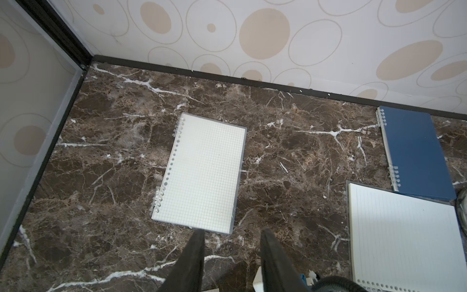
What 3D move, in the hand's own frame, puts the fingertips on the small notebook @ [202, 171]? Left: 61 millimeters, down: 109 millimeters, forward: 215 millimeters
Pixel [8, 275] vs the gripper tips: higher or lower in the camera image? Lower
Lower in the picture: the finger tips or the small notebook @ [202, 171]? The finger tips
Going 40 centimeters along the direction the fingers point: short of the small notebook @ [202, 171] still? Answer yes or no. No
